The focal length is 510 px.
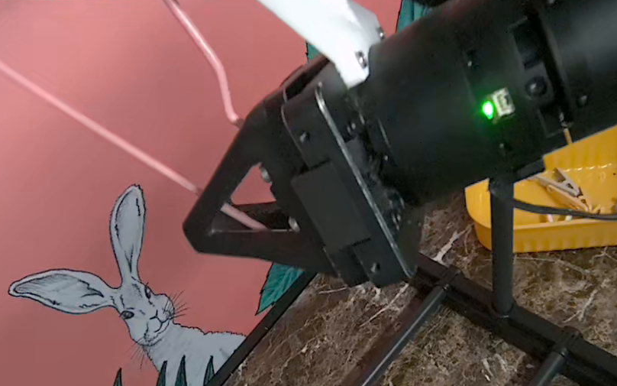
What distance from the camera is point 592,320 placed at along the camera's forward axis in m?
0.596

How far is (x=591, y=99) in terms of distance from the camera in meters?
0.149

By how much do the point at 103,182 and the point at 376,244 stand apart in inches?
17.79

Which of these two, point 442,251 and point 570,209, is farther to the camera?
point 442,251

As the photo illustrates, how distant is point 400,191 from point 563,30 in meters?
0.065

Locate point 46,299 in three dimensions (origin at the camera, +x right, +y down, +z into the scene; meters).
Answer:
(-0.276, 0.107, 0.536)

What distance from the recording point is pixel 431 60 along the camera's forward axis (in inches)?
6.53

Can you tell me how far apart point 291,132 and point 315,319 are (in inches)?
22.83

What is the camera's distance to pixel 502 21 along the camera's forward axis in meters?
0.154

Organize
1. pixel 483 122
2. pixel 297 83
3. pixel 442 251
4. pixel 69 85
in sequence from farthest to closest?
pixel 442 251, pixel 69 85, pixel 297 83, pixel 483 122

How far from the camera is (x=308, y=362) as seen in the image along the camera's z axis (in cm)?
67.3

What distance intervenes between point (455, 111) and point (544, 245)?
577mm

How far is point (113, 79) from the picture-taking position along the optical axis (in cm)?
54.3

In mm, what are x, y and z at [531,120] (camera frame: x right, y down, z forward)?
(66, -19, 156)

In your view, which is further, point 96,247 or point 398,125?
point 96,247

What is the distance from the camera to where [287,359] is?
0.686 m

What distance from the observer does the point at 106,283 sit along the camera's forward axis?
1.904 feet

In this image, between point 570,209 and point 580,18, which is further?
point 570,209

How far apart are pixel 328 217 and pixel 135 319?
513 mm

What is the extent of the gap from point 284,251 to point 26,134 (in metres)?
0.403

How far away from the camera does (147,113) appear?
57.8 cm

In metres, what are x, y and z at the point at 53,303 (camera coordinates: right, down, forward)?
(-0.272, 0.112, 0.542)

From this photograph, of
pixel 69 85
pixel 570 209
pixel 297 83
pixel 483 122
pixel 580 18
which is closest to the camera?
pixel 580 18
